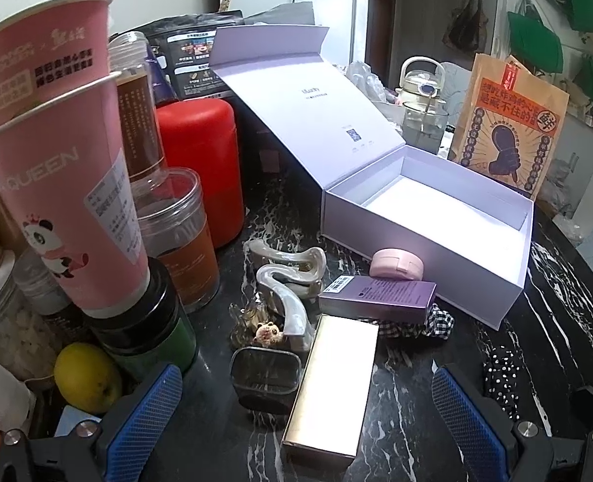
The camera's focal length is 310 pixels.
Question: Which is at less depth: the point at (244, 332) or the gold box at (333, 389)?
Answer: the gold box at (333, 389)

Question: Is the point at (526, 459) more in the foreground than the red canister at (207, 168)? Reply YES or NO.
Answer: YES

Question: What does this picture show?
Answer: A gripper's two blue-padded fingers reach over a cluttered black marbled surface holding an open lavender box, small cartons, hair accessories, pink cups, jars and a paper bag.

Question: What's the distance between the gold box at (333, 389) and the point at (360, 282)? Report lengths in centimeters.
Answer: around 11.0cm

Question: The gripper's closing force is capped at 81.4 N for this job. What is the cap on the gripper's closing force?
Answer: 81.4 N

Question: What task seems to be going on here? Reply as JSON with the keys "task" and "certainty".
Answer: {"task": "picking up small items from the tabletop, possibly to put them in the open box", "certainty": "medium"}

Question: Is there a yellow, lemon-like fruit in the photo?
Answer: Yes, at the lower left.

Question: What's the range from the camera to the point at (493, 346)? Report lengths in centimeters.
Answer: around 23.1cm

